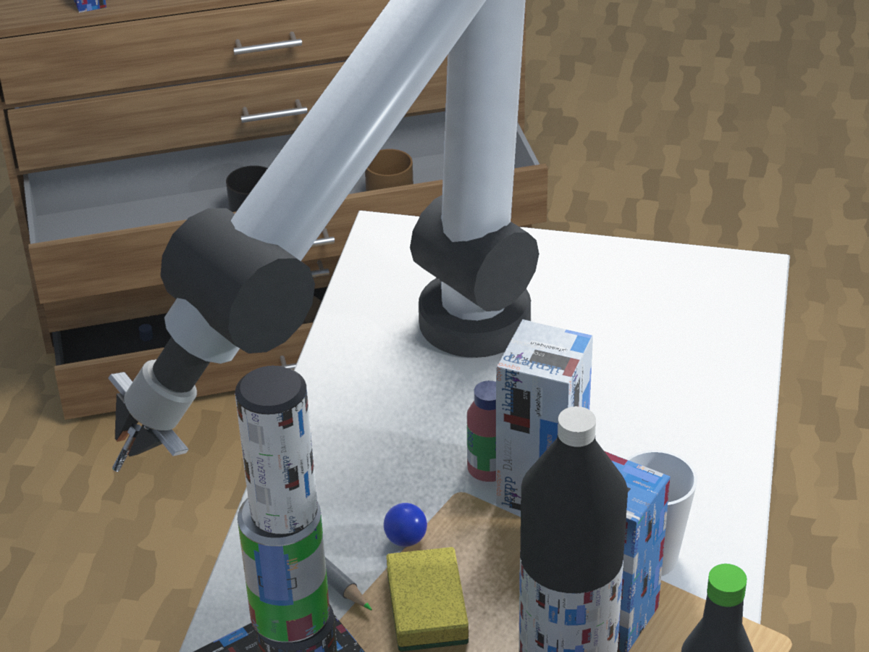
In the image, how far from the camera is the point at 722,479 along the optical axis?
1.772 meters

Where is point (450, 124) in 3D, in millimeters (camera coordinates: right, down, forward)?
(16, -208, 1795)

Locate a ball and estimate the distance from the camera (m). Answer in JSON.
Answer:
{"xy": [405, 524], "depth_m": 1.680}

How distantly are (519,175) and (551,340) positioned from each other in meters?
1.200

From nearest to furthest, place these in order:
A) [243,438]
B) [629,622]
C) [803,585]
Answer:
[243,438]
[629,622]
[803,585]

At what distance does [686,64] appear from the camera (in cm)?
380.3

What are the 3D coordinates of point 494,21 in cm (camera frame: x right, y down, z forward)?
(5.9, -29.8, 170.3)

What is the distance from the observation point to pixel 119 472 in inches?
112.18

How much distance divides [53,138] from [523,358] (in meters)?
1.399

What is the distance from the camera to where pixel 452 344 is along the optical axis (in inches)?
75.53

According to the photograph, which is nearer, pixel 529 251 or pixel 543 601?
pixel 543 601

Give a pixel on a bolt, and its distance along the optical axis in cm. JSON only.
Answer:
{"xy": [127, 447], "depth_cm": 167.6}

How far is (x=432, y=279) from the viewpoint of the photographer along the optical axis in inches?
78.22

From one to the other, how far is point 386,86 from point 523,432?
13.97 inches

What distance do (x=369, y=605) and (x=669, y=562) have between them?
0.946 feet

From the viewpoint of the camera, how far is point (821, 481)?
2799 millimetres

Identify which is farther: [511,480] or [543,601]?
[511,480]

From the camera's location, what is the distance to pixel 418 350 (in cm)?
193.9

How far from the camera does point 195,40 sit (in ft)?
9.063
